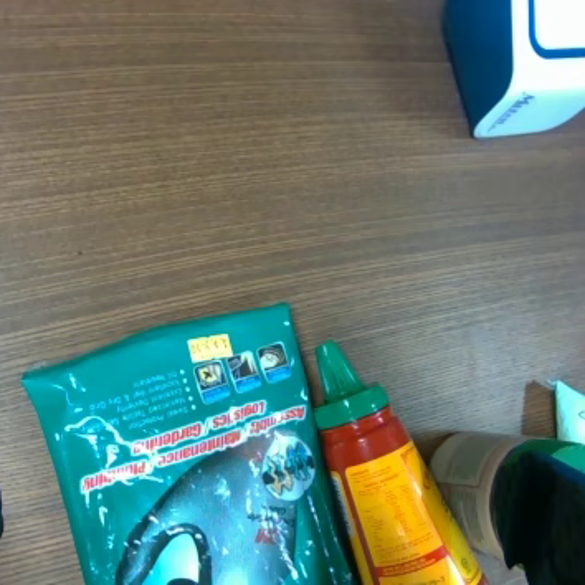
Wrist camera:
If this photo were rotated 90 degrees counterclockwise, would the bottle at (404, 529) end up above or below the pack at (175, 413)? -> above
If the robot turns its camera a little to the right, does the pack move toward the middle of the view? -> no
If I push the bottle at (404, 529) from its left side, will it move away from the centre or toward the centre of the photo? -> away from the centre
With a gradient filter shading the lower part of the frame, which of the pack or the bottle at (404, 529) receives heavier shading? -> the bottle
